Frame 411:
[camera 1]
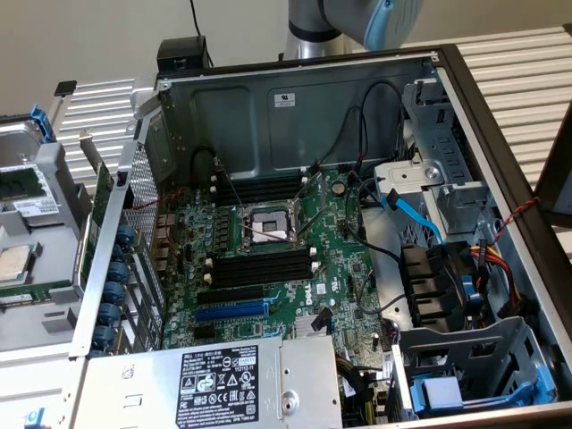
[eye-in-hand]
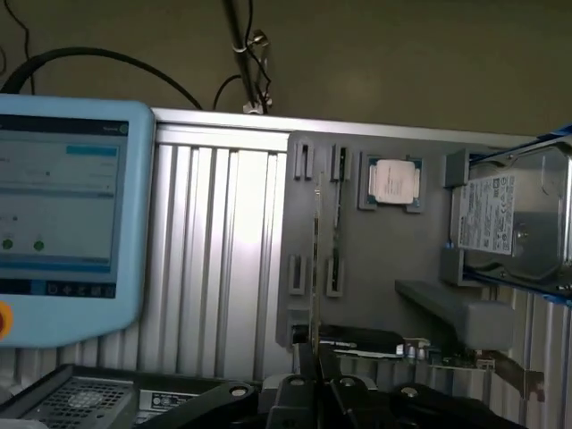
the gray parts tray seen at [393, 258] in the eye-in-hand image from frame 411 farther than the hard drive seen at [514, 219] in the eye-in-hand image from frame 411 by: 98 millimeters
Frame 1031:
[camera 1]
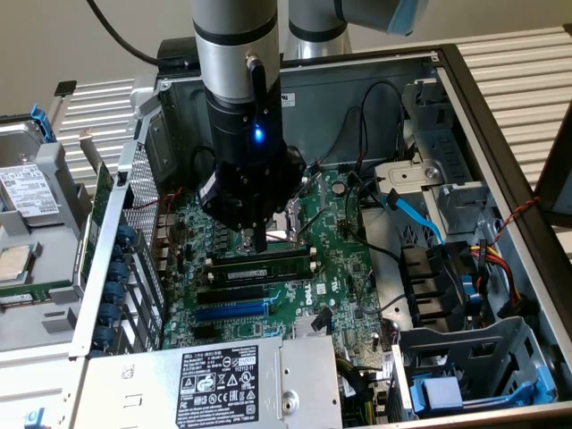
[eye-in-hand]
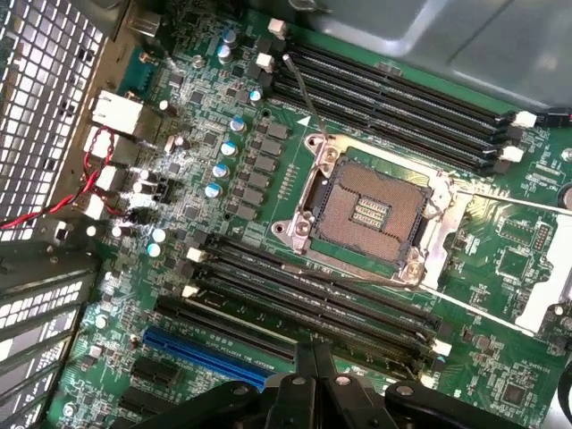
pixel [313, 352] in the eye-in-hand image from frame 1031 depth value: 133 millimeters
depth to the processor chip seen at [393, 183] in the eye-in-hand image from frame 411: 338 millimeters
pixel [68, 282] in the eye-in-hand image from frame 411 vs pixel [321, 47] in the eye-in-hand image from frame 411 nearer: Pixel [68, 282] in the eye-in-hand image from frame 411
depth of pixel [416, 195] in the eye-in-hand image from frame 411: 340 millimeters
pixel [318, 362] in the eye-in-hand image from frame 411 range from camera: 129 millimeters
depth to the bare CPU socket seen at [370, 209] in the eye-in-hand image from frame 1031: 213 millimeters
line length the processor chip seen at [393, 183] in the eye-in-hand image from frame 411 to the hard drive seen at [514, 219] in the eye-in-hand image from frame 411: 112 millimeters
